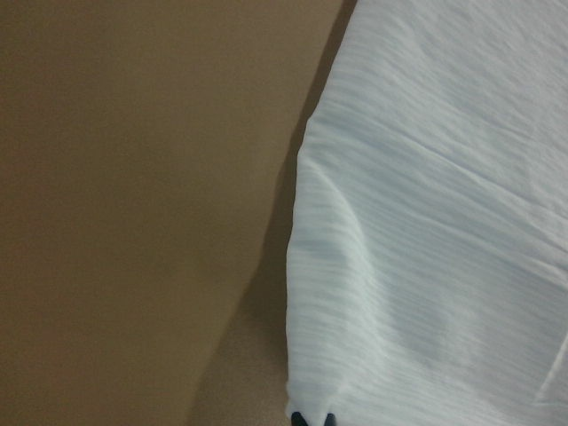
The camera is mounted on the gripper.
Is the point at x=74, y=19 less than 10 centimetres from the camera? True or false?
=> False
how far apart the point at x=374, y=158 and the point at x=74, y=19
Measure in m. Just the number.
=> 0.140
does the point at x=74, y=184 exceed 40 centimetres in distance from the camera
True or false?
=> False
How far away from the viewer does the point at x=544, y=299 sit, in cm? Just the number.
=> 21.0
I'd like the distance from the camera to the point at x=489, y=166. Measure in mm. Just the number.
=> 202
